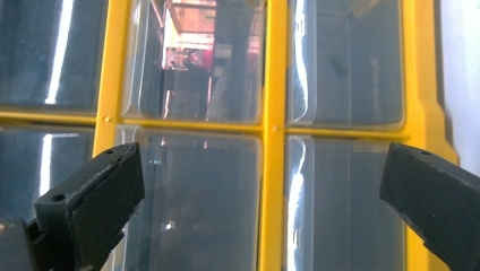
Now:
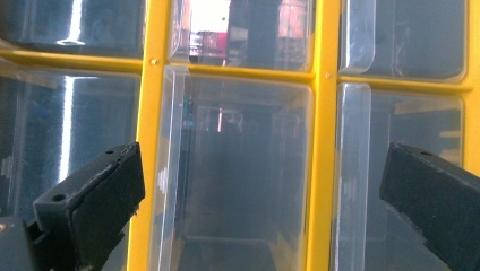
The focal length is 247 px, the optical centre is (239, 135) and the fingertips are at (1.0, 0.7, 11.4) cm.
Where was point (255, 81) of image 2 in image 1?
[205, 136]
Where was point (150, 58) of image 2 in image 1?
[103, 116]
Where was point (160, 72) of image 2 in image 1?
[113, 129]
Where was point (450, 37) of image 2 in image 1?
[389, 90]
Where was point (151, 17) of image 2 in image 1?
[105, 79]
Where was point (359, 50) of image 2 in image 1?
[303, 106]
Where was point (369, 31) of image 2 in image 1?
[311, 87]
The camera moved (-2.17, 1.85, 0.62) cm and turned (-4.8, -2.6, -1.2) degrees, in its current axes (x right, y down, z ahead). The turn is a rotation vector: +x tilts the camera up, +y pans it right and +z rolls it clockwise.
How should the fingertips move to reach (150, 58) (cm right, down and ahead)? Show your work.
In image 1: (103, 116)
Lens distortion: small
With the camera's turn undone = (103, 116) rotated by (4.8, 2.6, 1.2) degrees = (117, 93)
Parallax in y = 93 - 58 = 35 px
Pixels from centre = 93 - 135 = -42 px
Depth = (focal length · move down - pixels from centre · move ahead) / parallax = (247 · 1.85 - (-42) · 0.62) / 35 = (456.95 - (-26.04)) / 35 = 482.99 / 35 = 13.8 cm
Right of the camera ≈ -5.1 cm
Down from the camera ≈ -4.4 cm
From the fingertips = (right, down, depth) - fingertips = (-5.1, -4.4, 13.8) - (1.0, 0.7, 11.4) = (-6.1, -5.1, 2.4) cm
Would the fingertips close on that exact spot? no
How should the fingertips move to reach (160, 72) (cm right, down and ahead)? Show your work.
In image 1: (113, 129)
Lens distortion: small
With the camera's turn undone = (113, 129) rotated by (4.8, 2.6, 1.2) degrees = (126, 106)
Parallax in x = 126 - 160 = -34 px
Pixels from centre = 126 - 239 = -113 px
Depth = (focal length · move right - pixels from centre · move ahead) / parallax = (247 · (-2.17) - (-113) · 0.62) / (-34) = (-535.99 - (-70.06)) / (-34) = -465.93 / (-34) = 13.7 cm
Right of the camera = (x - centre x) · depth / focal length = (160 - 239) · 13.7 / 247 = -4.4 cm
Down from the camera = (y - centre y) · depth / focal length = (72 - 135) · 13.7 / 247 = -3.5 cm
From the fingertips = (right, down, depth) - fingertips = (-4.4, -3.5, 13.7) - (1.0, 0.7, 11.4) = (-5.4, -4.2, 2.3) cm
Would the fingertips close on that exact spot? no
